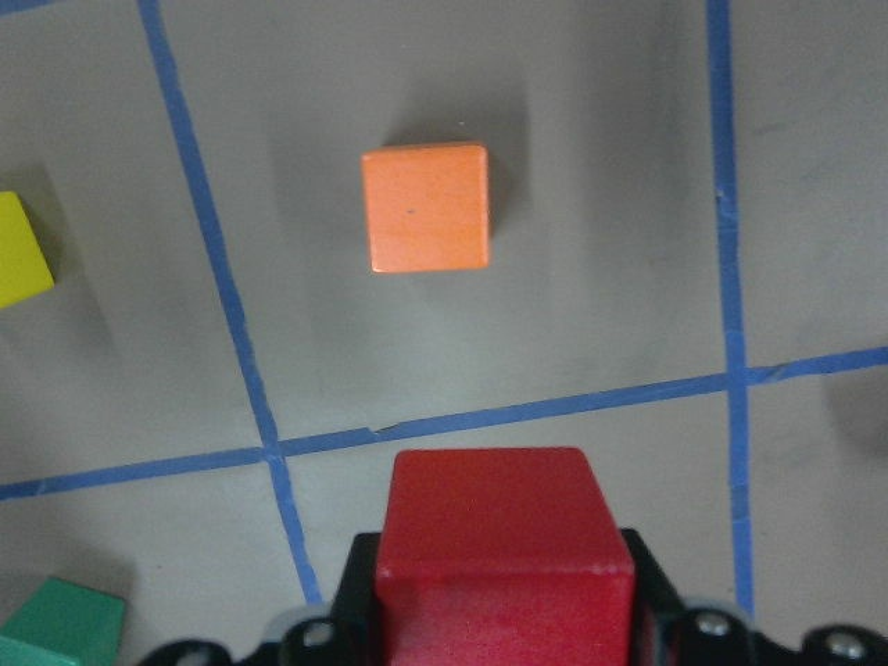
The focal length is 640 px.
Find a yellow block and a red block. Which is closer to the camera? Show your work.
Yellow block: pixel (25, 276), depth ≈ 30.2 cm
Red block: pixel (504, 565), depth ≈ 12.2 cm
Comparison: 12.2 < 30.2
Answer: red block
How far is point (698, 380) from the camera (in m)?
0.326
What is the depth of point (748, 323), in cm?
31.5
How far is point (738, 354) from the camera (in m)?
0.320
